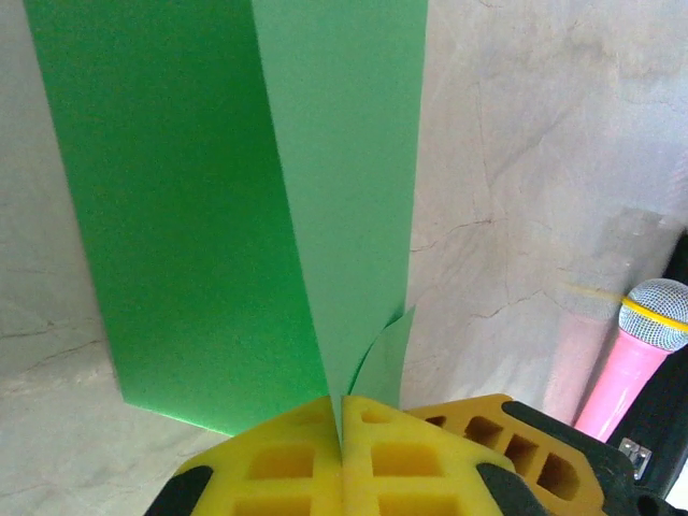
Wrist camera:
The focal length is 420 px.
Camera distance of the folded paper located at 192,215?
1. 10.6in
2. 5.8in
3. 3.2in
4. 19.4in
3
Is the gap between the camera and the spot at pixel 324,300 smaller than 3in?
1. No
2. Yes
1
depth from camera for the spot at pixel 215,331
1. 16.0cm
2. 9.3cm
2
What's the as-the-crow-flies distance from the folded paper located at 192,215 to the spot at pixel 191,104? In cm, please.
2.1cm
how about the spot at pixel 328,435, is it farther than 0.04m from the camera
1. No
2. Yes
2
